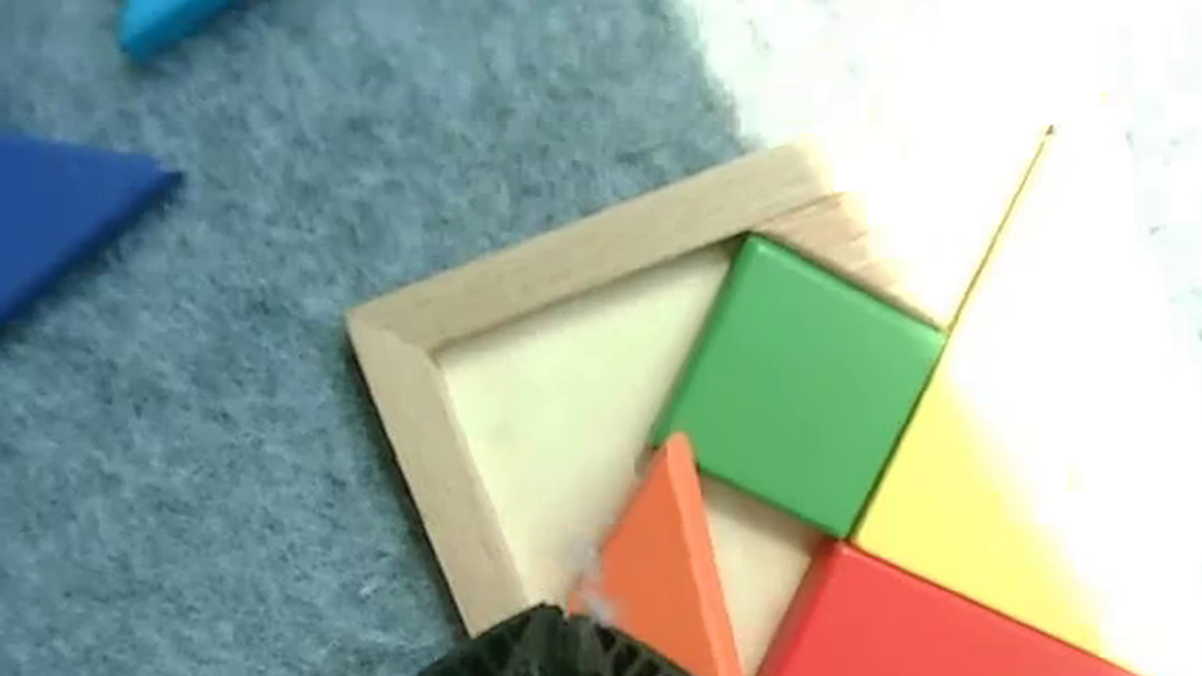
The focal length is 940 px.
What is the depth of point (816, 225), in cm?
14.4
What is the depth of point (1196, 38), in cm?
15.1
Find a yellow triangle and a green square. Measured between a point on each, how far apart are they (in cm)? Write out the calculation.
Yellow triangle: at (965, 504), depth ≈ 15.1 cm
Green square: at (799, 381), depth ≈ 14.6 cm
Offset in the image plane ≈ 3.4 cm
Depth offset = 15.1 - 14.6 = 0.5 cm
Total distance = sqrt(offset in the image plane^2 + depth offset^2) = sqrt(3.4^2 + 0.5^2) = 3.4 cm
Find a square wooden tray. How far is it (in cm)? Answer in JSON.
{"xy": [410, 433], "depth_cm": 14.6}
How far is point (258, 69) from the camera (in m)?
0.14
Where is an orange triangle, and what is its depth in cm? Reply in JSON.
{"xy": [668, 566], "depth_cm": 14.1}
